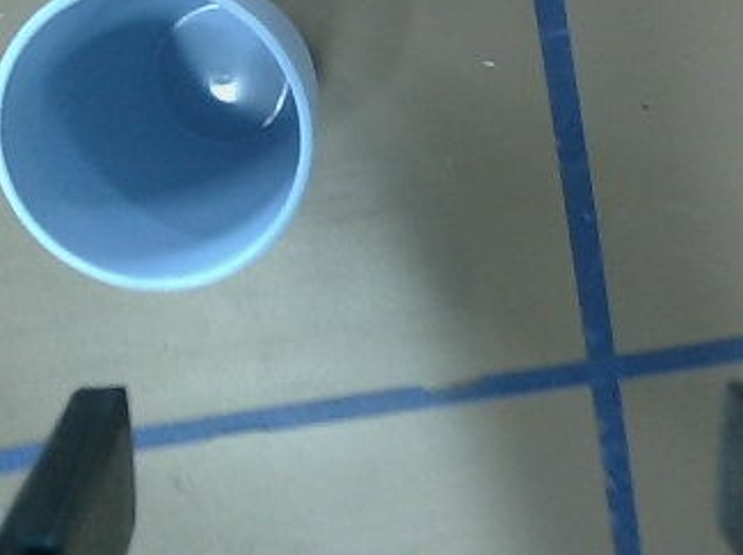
Measured along the approach axis, the fingertips are short of the cup by 196 mm.
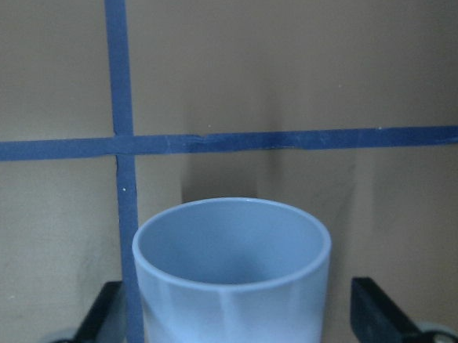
Measured along the approach axis, the fingertips are short of the cup by 25 mm.
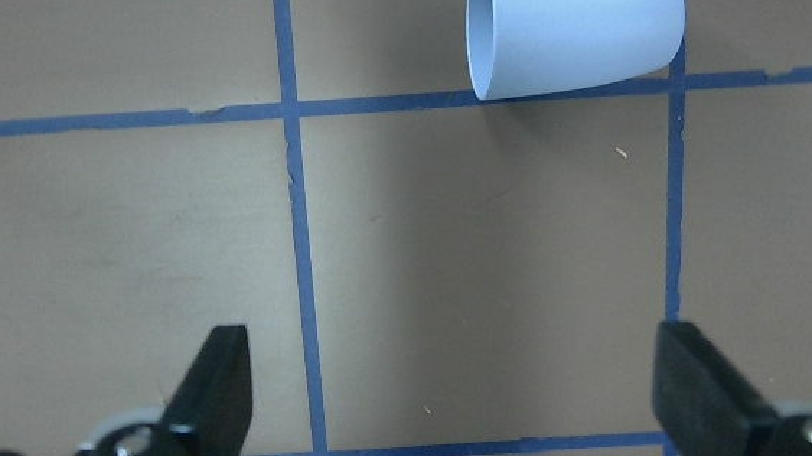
Measured along the approach axis, the fingertips are short of the cup by 199 mm.
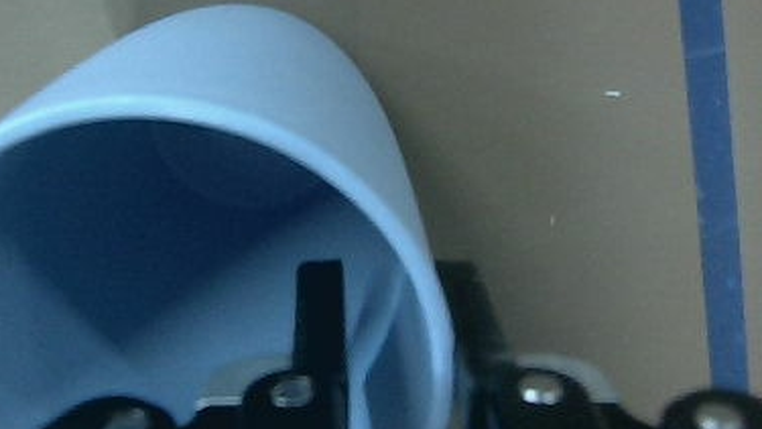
Measured along the approach axis, the fingertips are short of the cup by 37 mm.
